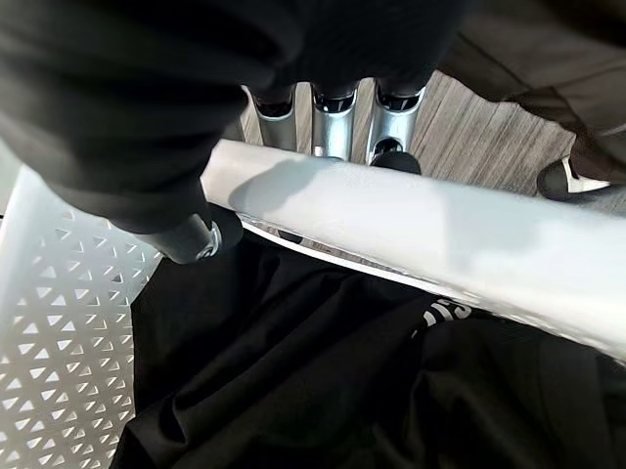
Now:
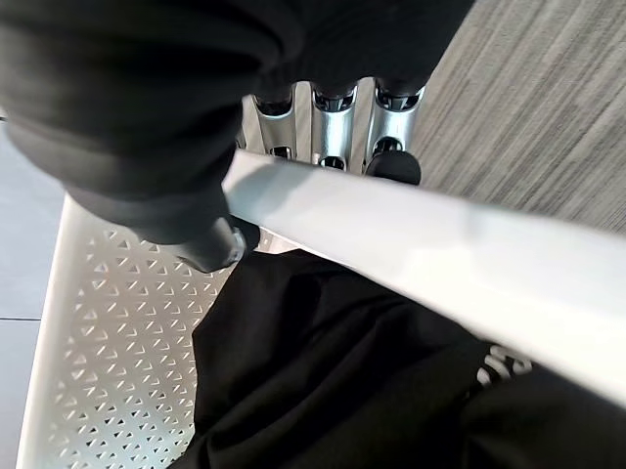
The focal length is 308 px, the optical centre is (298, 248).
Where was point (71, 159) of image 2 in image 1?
on the gripper
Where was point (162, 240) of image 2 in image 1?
on the gripper
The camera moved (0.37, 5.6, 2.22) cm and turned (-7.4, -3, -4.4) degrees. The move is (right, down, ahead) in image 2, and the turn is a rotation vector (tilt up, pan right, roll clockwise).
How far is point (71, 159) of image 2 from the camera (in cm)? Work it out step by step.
Match in image 1: it moves with the camera, so can't triangulate
Depth ≈ 4.7 cm
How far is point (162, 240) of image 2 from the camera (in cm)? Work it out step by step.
Match in image 1: it moves with the camera, so can't triangulate
Depth ≈ 7.5 cm
